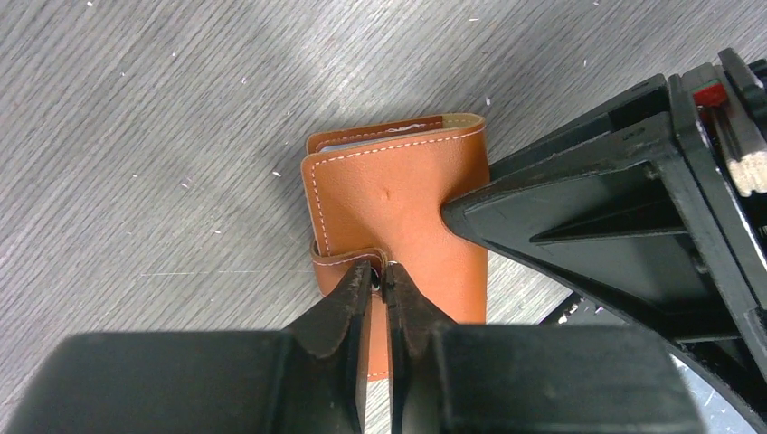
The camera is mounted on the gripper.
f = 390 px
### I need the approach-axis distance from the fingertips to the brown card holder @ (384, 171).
The brown card holder @ (384, 171): 2.0 cm.

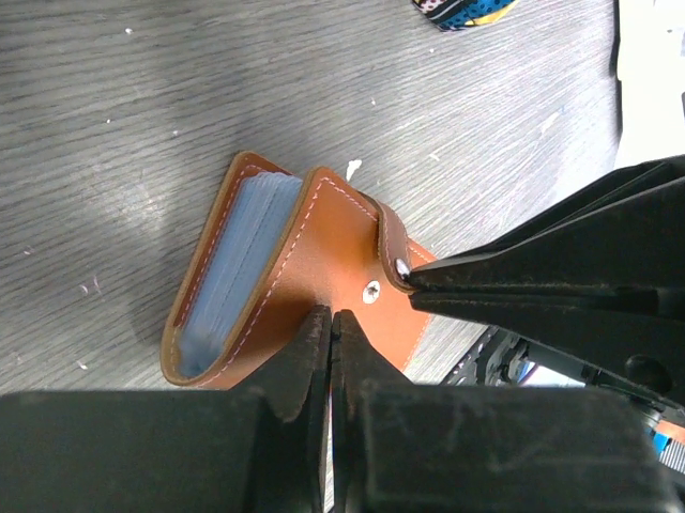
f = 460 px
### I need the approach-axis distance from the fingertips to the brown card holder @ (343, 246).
The brown card holder @ (343, 246): 1.3 cm.

